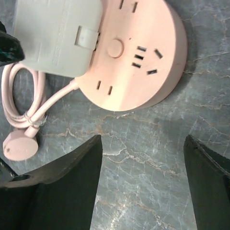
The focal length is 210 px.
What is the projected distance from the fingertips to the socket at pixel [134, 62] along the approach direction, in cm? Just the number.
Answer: 4.9
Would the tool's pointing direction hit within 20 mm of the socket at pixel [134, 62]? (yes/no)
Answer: no
